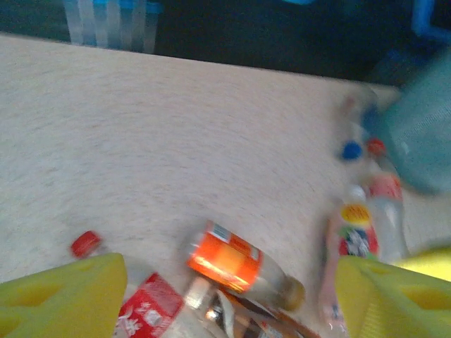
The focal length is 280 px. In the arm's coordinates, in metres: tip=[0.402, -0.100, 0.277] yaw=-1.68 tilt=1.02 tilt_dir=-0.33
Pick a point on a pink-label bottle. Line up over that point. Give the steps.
Pink-label bottle: pixel (352, 246)
Going straight down, the gripper lands at: (159, 302)
Offset right in the picture ≈ 0.245 m
Offset up in the picture ≈ 0.073 m
Picture right, in the arm's axes = (cos(yaw), sin(yaw)) = (cos(-1.68), sin(-1.68)) = (-0.109, -0.994)
Picture up, in the arm's axes = (-sin(yaw), cos(yaw)) = (0.994, -0.109)
Move = offset right * picture right + offset up * picture up = 0.245 * (-0.109, -0.994) + 0.073 * (0.994, -0.109) = (0.046, -0.251) m
Goal = tip + move = (0.402, -0.100) + (0.046, -0.251) = (0.448, -0.351) m
Length of the move = sqrt(0.046^2 + (-0.251)^2) = 0.255 m
Lined up already (within 0.02 m)? 0.255 >= 0.02, so no
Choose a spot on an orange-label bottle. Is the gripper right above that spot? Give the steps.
Orange-label bottle: pixel (225, 256)
Going straight down, the gripper lands at: (159, 302)
Offset right in the picture ≈ 0.067 m
Offset up in the picture ≈ 0.048 m
Picture right, in the arm's axes = (cos(yaw), sin(yaw)) = (cos(-1.68), sin(-1.68)) = (-0.109, -0.994)
Picture up, in the arm's axes = (-sin(yaw), cos(yaw)) = (0.994, -0.109)
Move = offset right * picture right + offset up * picture up = 0.067 * (-0.109, -0.994) + 0.048 * (0.994, -0.109) = (0.040, -0.072) m
Goal = tip + move = (0.402, -0.100) + (0.040, -0.072) = (0.442, -0.172) m
Length of the move = sqrt(0.040^2 + (-0.072)^2) = 0.082 m
Lined up (within 0.02 m)? 0.082 >= 0.02, so no
